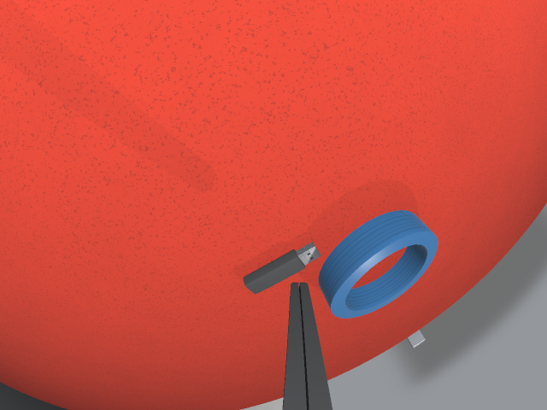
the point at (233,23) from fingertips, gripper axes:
2.6 centimeters to the left, 11.1 centimeters up and 1.4 centimeters forward.
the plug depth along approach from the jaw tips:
2.9 centimeters.
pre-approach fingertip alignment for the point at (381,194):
5.4 centimeters to the right and 2.6 centimeters up.
